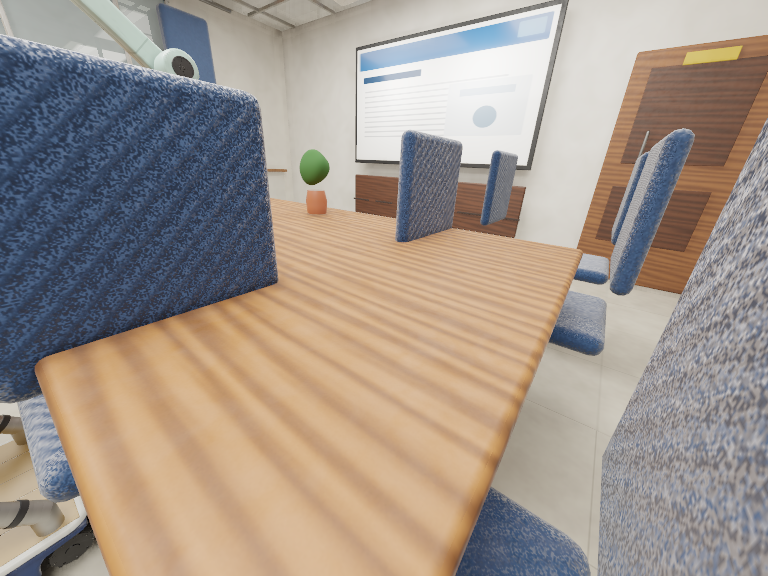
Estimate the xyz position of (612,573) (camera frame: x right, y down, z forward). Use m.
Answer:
(0.180, 0.224, 0.227)

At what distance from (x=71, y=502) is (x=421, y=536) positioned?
1149 mm

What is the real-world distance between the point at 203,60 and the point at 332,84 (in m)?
1.870

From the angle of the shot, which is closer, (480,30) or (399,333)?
(399,333)

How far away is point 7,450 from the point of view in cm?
94.7

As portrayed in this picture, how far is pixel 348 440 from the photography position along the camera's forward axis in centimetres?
32.4

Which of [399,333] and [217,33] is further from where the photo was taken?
[217,33]

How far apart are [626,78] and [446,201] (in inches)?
117.69

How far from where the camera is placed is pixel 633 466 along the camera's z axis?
0.840ft

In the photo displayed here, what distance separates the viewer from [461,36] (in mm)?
3365

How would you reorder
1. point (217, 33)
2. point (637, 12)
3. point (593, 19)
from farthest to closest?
point (217, 33) → point (593, 19) → point (637, 12)

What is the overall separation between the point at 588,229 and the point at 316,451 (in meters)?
3.781

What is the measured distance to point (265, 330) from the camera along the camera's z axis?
1.722 feet

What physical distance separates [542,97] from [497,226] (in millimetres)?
1419

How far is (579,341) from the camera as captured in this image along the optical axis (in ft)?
3.345

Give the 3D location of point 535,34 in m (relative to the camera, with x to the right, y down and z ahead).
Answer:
(1.556, -2.603, 2.969)

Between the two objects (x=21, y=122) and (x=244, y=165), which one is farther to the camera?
(x=244, y=165)

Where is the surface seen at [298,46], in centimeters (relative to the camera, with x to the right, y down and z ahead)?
(-148.9, -420.7, 503.7)

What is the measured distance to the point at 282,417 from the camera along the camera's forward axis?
1.144ft

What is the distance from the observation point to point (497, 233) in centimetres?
376.5

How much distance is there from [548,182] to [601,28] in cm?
142.4

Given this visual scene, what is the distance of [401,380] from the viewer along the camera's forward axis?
419 millimetres

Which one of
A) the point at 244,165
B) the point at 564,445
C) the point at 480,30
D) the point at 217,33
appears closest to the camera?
the point at 244,165
